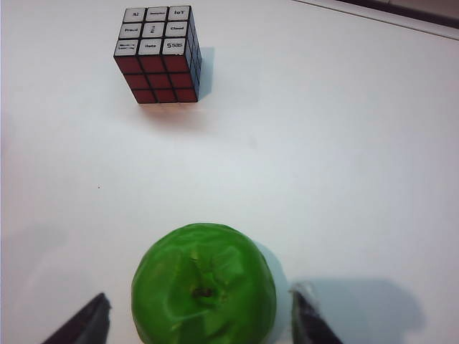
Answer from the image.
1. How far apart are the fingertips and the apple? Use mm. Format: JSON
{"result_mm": 65}
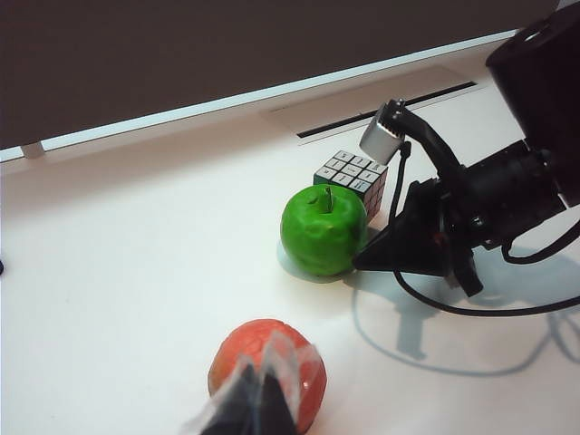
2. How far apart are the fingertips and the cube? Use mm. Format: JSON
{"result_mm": 337}
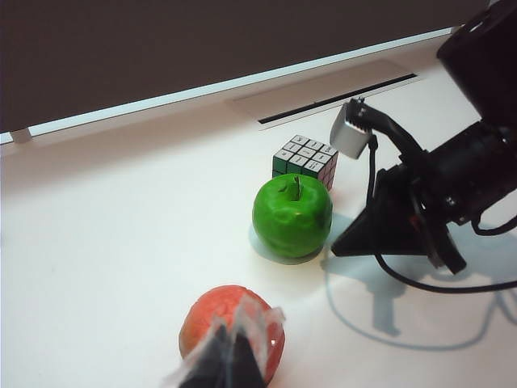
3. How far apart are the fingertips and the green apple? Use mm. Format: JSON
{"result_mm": 249}
